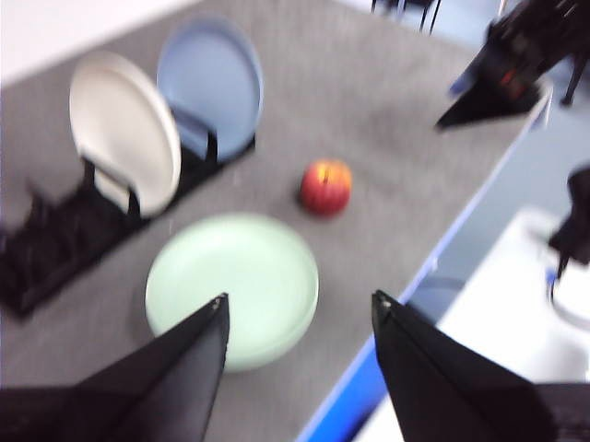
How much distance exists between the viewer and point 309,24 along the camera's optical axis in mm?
925

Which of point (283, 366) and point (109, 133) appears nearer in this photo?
point (283, 366)

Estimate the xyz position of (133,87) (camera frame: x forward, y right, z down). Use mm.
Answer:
(498, -199, -158)

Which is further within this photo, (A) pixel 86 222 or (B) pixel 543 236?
(B) pixel 543 236

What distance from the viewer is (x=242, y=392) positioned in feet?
1.45

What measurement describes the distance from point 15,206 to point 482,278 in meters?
0.63

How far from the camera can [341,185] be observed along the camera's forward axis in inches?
21.83

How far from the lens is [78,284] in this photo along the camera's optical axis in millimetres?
509

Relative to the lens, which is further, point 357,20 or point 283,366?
point 357,20

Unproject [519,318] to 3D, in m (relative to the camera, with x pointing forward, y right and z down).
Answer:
(0.510, 0.264, 0.117)

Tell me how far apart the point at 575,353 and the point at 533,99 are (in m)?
0.30

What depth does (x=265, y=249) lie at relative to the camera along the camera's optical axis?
543 millimetres

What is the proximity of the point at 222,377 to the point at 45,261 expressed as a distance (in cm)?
25.7

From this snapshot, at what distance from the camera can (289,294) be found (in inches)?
20.00

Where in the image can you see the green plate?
(232, 288)

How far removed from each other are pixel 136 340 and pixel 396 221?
368mm

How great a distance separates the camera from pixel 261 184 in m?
0.62

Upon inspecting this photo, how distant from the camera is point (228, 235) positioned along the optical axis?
0.55 m

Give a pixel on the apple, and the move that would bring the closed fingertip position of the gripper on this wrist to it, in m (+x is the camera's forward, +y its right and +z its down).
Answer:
[324, 187], offset (0.430, 0.030, -0.075)
